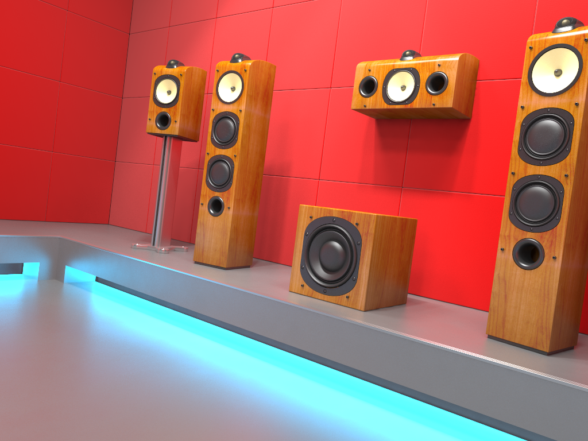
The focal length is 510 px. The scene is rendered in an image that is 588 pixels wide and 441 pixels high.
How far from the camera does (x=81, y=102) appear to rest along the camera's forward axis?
12.3 feet

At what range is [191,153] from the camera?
11.3ft

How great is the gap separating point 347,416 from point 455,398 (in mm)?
318

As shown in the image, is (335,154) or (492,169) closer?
(492,169)

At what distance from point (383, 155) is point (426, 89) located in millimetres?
460

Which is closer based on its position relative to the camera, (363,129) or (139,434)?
(139,434)

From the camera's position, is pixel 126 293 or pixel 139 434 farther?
pixel 126 293

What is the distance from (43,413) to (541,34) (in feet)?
6.02

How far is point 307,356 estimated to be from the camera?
204cm

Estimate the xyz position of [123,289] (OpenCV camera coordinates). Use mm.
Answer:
(-958, 385, 2854)

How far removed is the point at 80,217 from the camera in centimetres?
385

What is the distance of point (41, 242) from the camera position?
2.85 meters

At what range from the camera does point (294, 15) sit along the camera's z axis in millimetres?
2940

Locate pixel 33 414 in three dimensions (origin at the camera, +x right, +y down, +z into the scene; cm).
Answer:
(-67, 49, 130)

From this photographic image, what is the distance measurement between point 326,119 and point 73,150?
205 cm

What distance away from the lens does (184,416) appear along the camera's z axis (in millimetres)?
1395

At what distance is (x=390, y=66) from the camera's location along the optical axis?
2.27m

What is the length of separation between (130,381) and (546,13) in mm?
2118

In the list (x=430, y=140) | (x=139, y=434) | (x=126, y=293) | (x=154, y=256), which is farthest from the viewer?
(x=126, y=293)

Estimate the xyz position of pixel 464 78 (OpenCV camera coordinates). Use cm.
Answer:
(72, -60, 215)

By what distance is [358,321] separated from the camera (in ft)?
5.53

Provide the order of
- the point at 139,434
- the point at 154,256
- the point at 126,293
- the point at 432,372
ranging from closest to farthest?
the point at 139,434 → the point at 432,372 → the point at 154,256 → the point at 126,293

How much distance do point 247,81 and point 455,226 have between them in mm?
1173
